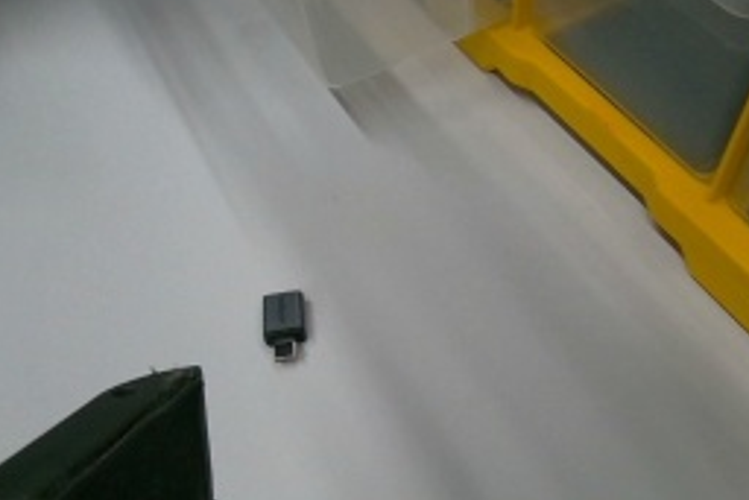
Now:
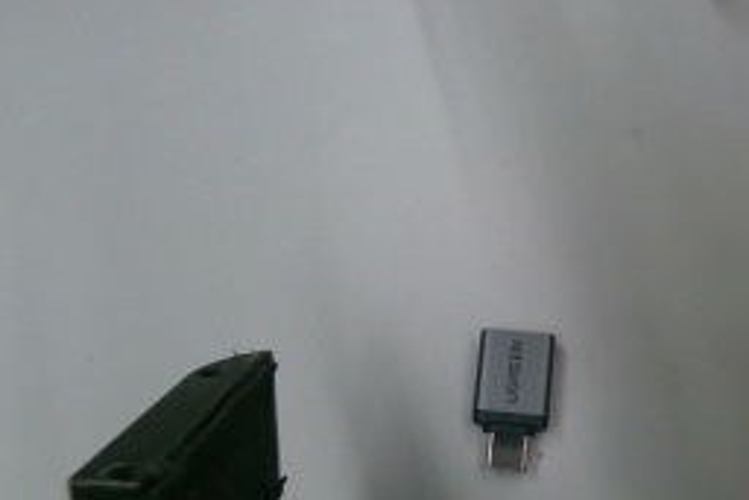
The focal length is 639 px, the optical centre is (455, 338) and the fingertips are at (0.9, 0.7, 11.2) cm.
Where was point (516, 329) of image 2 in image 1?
[280, 293]
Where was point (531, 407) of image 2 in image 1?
[293, 324]
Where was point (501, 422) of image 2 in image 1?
[279, 335]
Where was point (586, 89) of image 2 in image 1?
[304, 181]
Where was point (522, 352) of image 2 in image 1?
[285, 301]
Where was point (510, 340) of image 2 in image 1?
[278, 298]
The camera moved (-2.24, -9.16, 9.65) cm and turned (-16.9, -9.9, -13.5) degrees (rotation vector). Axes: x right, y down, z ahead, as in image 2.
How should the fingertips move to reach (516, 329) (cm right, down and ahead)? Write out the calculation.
In image 1: (280, 293)
Lens distortion: small
Without the rotation = (280, 293) rotated by (16.9, 9.9, 13.5) degrees = (424, 70)
Shift in y = 70 − 329 = -259 px
Pixels from centre = 70 − 338 = -268 px
Depth = (focal length × move down − pixels from centre × move ahead) / shift = (639 × (-9.16) − (-268) × 9.65) / (-259) = (-5853.24 − (-2586.2)) / (-259) = -3267.04 / (-259) = 12.6 cm
Right of the camera = (x − centre x) × depth / focal length = (516 − 455) × 12.6 / 639 = 1.2 cm
Down from the camera = (y − centre y) × depth / focal length = (329 − 338) × 12.6 / 639 = -0.2 cm
From the fingertips = (right, down, depth) − fingertips = (1.2, -0.2, 12.6) − (0.9, 0.7, 11.2) = (0.3, -0.9, 1.4) cm
Between the fingers? no
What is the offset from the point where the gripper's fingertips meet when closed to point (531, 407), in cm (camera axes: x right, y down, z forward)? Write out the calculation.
In image 1: (293, 324)
Lens distortion: small
Without the rotation = (293, 324) rotated by (16.9, 9.9, 13.5) degrees = (431, 106)
Shift in y = 106 − 407 = -301 px
Pixels from centre = 106 − 338 = -232 px
Depth = (focal length × move down − pixels from centre × move ahead) / shift = (639 × (-9.16) − (-232) × 9.65) / (-301) = (-5853.24 − (-2238.8)) / (-301) = -3614.44 / (-301) = 12.0 cm
Right of the camera = (x − centre x) × depth / focal length = (531 − 455) × 12.0 / 639 = 1.4 cm
Down from the camera = (y − centre y) × depth / focal length = (407 − 338) × 12.0 / 639 = 1.3 cm
From the fingertips = (right, down, depth) − fingertips = (1.4, 1.3, 12.0) − (0.9, 0.7, 11.2) = (0.5, 0.6, 0.8) cm
Between the fingers? maybe
